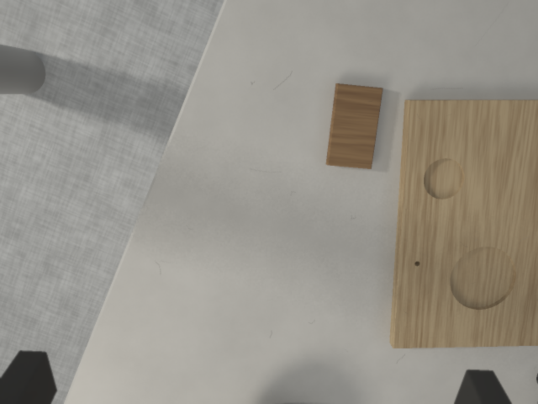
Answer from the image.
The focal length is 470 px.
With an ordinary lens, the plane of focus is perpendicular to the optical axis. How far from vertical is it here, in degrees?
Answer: 77°.
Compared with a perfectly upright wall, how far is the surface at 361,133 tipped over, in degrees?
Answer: 90°.
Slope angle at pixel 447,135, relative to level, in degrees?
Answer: 0°.
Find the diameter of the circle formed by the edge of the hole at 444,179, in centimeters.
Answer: 3 cm.
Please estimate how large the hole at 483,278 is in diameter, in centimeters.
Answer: 5 cm.
